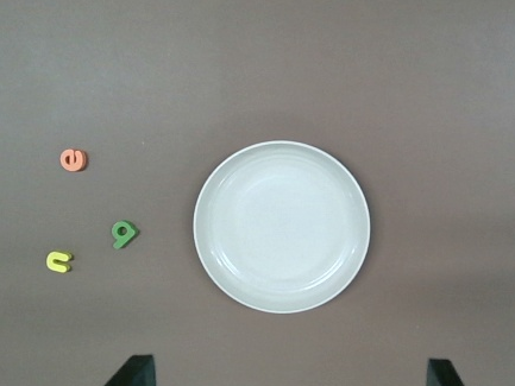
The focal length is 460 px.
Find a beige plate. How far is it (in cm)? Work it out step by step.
Location: (281, 226)
Edge pixels: (193, 226), (370, 226)
Size in the image = 370 - 193 = 177 px
True size ≈ 19.9 cm
Depth = focal length × true size / size in the image = 460 × 19.9 / 177 = 51.7 cm
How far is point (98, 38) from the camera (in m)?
0.51
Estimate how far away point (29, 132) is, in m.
0.52
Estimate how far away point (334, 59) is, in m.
0.51
